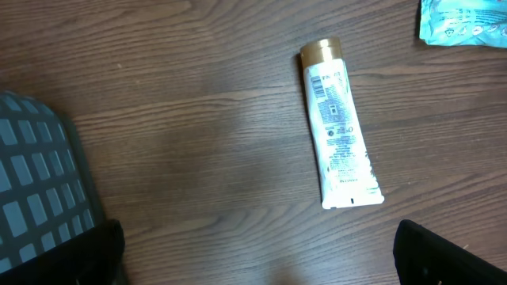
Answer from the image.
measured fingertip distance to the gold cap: 25 cm
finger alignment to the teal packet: right: 27 cm, then up: 7 cm
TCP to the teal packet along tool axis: 29 cm
